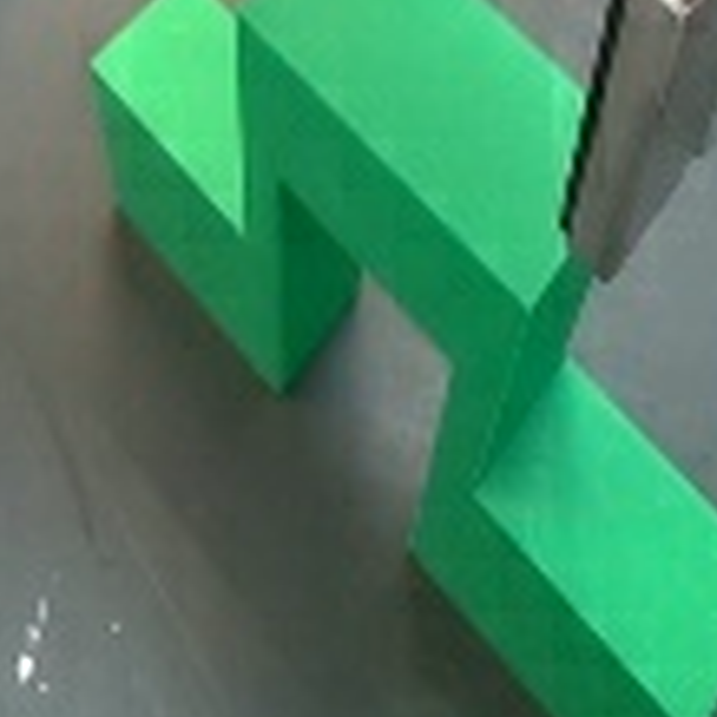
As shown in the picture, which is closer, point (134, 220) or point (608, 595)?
point (608, 595)

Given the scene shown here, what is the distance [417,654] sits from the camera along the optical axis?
0.233m

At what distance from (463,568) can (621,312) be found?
75mm

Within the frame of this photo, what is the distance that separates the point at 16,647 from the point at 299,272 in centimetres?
8.7

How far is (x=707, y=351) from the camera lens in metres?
0.263

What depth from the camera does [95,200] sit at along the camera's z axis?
0.873ft

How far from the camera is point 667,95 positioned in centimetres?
10.9

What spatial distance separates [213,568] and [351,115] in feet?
0.344

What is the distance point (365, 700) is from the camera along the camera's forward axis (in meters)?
0.229

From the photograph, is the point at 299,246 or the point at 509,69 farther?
the point at 299,246

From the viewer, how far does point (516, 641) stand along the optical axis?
22.2 cm

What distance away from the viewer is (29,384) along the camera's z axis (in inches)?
9.76

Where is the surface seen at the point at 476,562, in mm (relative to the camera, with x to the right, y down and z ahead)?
(24, 31, 215)

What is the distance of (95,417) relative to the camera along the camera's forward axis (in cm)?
24.6

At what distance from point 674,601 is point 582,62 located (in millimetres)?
137

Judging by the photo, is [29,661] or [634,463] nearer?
[634,463]

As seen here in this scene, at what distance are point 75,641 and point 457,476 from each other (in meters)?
0.091

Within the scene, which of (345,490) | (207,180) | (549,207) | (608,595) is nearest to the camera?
(549,207)

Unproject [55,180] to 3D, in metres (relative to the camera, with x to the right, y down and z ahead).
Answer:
(-0.080, -0.035, 0.268)

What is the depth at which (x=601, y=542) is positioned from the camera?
197mm

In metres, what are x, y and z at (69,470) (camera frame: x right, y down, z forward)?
(-0.068, 0.019, 0.241)

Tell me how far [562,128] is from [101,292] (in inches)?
5.42

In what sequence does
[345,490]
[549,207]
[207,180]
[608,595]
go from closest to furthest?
[549,207]
[608,595]
[207,180]
[345,490]
